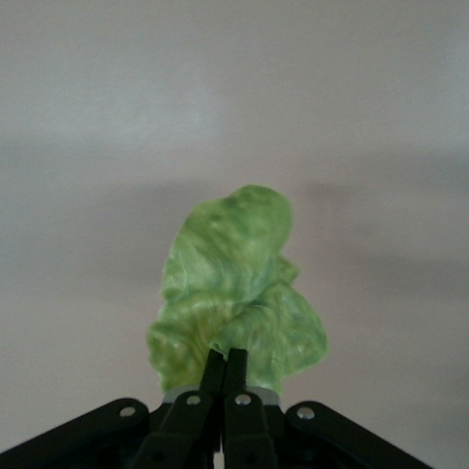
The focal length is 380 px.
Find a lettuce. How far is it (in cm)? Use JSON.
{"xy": [233, 282], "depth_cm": 16.6}
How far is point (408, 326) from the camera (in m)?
0.350
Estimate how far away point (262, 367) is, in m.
0.159
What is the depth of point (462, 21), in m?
0.286
